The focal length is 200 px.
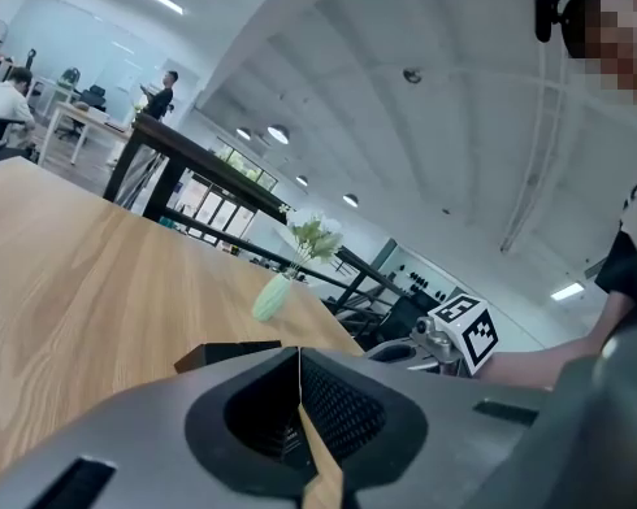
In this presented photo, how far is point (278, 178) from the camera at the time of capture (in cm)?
616.6

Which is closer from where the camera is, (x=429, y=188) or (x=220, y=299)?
(x=220, y=299)

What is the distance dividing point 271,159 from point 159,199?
6181 mm

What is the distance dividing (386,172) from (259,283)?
5017mm

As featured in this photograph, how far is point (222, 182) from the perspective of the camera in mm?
592

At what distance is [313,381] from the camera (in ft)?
0.299

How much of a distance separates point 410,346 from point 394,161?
4.823 meters

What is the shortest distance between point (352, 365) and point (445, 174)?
4619mm

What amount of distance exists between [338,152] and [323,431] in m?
5.679

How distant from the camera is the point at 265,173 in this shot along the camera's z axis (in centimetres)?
597.1

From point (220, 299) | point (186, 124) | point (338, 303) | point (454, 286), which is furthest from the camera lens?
point (454, 286)

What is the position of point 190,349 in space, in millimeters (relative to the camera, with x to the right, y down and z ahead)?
(-192, 147, 245)

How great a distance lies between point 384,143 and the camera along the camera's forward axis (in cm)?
385.5

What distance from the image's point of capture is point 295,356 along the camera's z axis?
10.2 centimetres

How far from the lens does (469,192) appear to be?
3.450 meters

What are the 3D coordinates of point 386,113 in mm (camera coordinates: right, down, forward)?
(1292, -2566, 3086)

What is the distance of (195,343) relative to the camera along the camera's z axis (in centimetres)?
26.3

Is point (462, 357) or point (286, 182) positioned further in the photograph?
point (286, 182)

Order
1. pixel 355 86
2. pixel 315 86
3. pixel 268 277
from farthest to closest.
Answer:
pixel 315 86 > pixel 355 86 > pixel 268 277

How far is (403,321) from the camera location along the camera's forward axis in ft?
6.639

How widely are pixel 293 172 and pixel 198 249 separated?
6.239 meters

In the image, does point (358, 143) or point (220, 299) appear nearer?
point (220, 299)

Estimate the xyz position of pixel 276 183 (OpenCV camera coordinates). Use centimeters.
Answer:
(-136.9, -235.3, 616.7)
